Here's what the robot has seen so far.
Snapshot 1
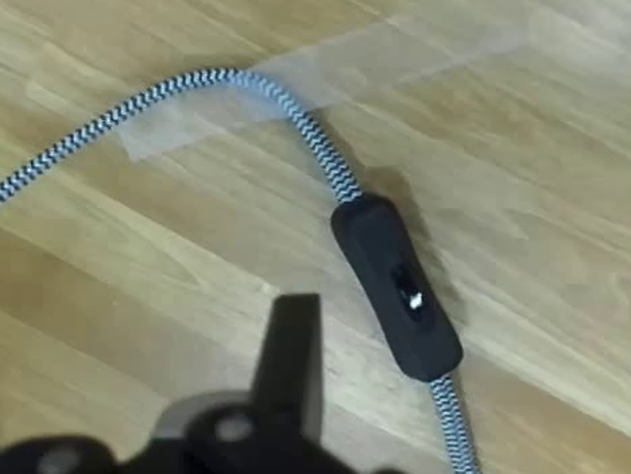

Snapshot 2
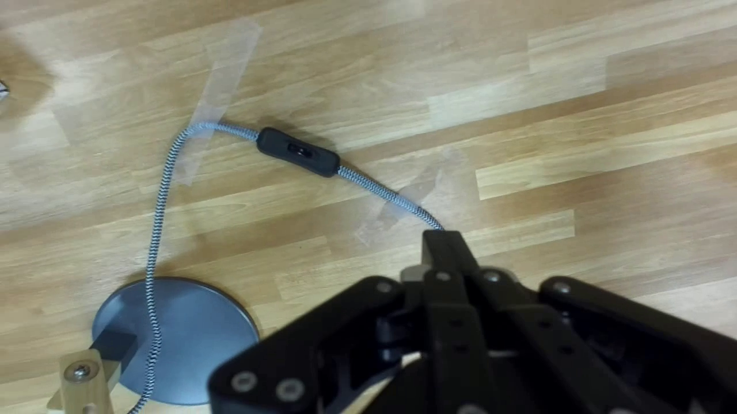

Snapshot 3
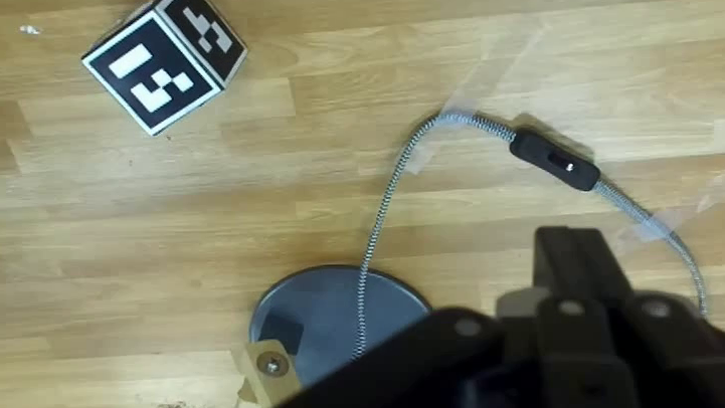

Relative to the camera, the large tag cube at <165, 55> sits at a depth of 395mm.
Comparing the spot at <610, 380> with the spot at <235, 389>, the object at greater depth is the spot at <235, 389>.
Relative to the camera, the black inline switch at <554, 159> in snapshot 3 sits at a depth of 453mm.
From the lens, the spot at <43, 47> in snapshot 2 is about 272mm away.
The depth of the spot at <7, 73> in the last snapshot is 477mm.
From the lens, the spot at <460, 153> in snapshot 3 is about 472mm away.
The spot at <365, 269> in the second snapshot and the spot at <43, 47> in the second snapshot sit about 272mm from each other.
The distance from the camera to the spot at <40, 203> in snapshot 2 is 318mm.
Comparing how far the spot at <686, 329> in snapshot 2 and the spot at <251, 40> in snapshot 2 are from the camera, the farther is the spot at <251, 40> in snapshot 2.
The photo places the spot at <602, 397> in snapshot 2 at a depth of 73mm.
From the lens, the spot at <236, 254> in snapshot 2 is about 344mm away.
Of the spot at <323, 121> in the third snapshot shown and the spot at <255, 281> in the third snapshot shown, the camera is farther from the spot at <255, 281> in the third snapshot shown.
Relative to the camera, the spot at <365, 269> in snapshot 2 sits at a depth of 357mm.
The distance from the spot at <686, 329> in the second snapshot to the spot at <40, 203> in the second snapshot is 390mm.
